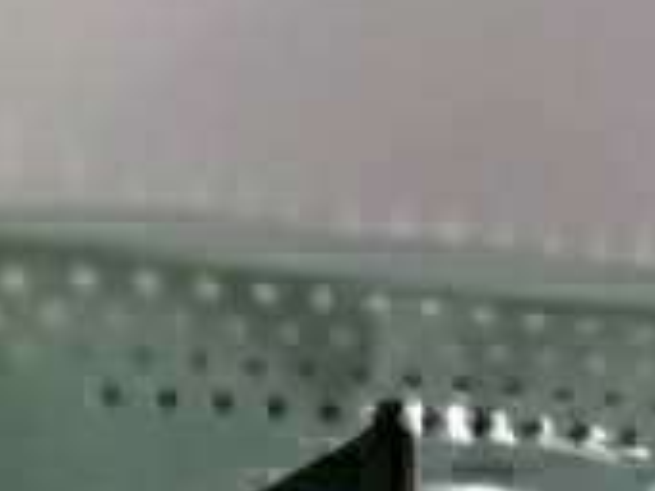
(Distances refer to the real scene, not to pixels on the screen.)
**Please compute the straight-line distance between the point at x=1, y=36 and the point at x=526, y=473.**
0.118 m

**How far is the point at x=534, y=243 from where the picture was taken?**
0.210 m

**Please report the distance between the lens and the point at x=1, y=36.**
0.210 m

**Please report the distance between the lens and the point at x=599, y=278.**
0.209 m

**Let me check the distance from the point at x=300, y=197 to the point at x=250, y=166.**
0.010 m

**What's the range from the camera to the point at x=526, y=473?**
0.204 m

**Tell me how far into the scene the point at x=300, y=197 sits, measured from the camera.**
0.211 m

**Camera distance of the point at x=469, y=278?**
0.209 m

